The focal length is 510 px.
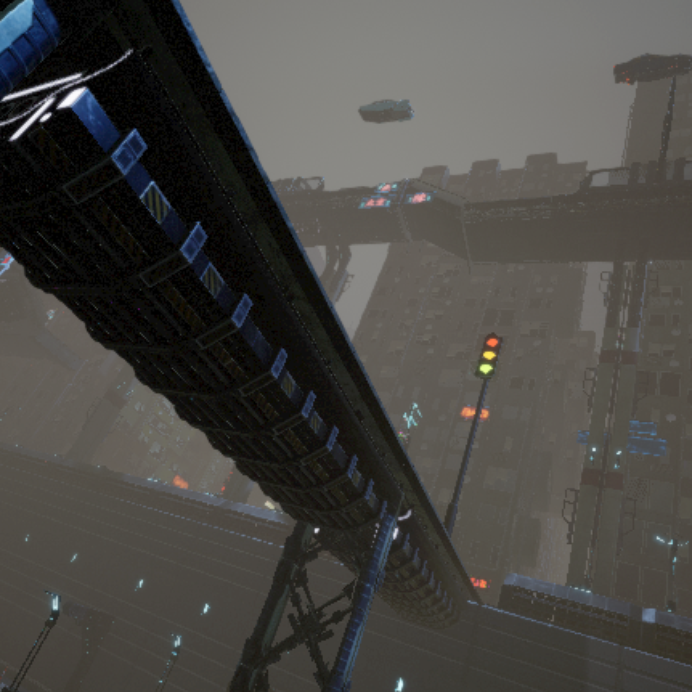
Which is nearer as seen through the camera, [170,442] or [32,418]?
[32,418]

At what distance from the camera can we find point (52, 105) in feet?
19.5

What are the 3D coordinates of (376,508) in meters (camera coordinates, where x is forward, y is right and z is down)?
(13.52, 0.81, 4.44)

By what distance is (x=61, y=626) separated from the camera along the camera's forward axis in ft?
100

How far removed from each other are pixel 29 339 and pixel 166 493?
103 feet

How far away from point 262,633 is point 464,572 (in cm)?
1034

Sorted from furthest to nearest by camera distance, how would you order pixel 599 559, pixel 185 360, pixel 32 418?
1. pixel 32 418
2. pixel 599 559
3. pixel 185 360

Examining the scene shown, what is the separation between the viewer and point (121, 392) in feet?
164

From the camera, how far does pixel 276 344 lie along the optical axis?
30.3 ft

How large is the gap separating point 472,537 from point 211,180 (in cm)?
3587

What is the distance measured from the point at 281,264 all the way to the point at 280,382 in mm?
2073

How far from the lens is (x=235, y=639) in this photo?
26553 mm

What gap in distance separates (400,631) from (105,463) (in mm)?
52338

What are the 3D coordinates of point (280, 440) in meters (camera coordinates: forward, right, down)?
(10.21, -1.35, 1.96)

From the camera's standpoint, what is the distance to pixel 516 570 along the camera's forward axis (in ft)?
121

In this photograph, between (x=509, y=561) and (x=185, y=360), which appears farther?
(x=509, y=561)

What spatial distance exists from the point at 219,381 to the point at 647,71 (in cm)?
3950

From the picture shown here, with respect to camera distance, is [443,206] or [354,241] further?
[354,241]

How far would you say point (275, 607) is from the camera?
1394 cm

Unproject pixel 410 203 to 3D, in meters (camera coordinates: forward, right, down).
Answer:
(42.08, 4.91, -10.85)

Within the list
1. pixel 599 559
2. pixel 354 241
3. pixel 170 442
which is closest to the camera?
pixel 599 559

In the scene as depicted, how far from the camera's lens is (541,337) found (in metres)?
46.6

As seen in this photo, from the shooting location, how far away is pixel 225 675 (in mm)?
25465
